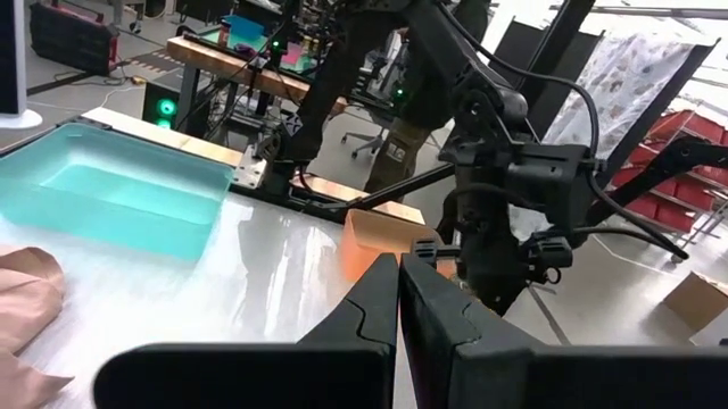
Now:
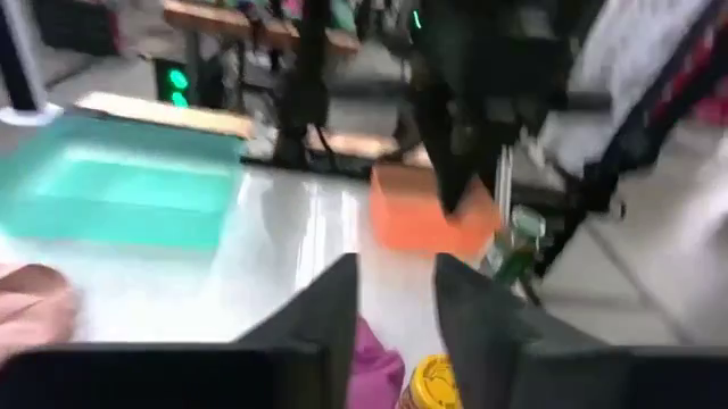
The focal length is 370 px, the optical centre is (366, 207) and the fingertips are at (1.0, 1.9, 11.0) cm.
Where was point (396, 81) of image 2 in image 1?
[373, 139]
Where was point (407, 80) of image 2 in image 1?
[382, 140]
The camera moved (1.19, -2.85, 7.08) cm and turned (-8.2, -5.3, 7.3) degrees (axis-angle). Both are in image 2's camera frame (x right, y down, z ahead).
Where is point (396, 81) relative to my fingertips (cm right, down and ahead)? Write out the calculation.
In image 1: (373, 139)
Lens distortion: small
Without the rotation = (373, 139) rotated by (8.2, 5.3, -7.3) degrees = (396, 79)
Disparity in y = 79 - 81 = -2 px, too small to triangulate
Estimated depth: about 24.7 cm
Right of the camera = (x - centre x) * depth / focal length = (396 - 366) * 24.7 / 370 = 2.0 cm
Down from the camera = (y - centre y) * depth / focal length = (81 - 207) * 24.7 / 370 = -8.4 cm
From the fingertips = (right, down, depth) - fingertips = (2.0, -8.4, 24.7) - (1.0, 1.9, 11.0) = (1.0, -10.3, 13.7) cm
Is that point where the fingertips would close? no
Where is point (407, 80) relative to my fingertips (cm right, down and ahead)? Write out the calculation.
In image 1: (382, 140)
Lens distortion: small
Without the rotation = (382, 140) rotated by (8.2, 5.3, -7.3) degrees = (405, 79)
Disparity in x = 405 - 407 = -2 px, too small to triangulate
Estimated depth: about 24.7 cm
Right of the camera = (x - centre x) * depth / focal length = (407 - 366) * 24.7 / 370 = 2.7 cm
Down from the camera = (y - centre y) * depth / focal length = (80 - 207) * 24.7 / 370 = -8.5 cm
From the fingertips = (right, down, depth) - fingertips = (2.7, -8.5, 24.7) - (1.0, 1.9, 11.0) = (1.7, -10.4, 13.7) cm
Is that point where the fingertips would close? no
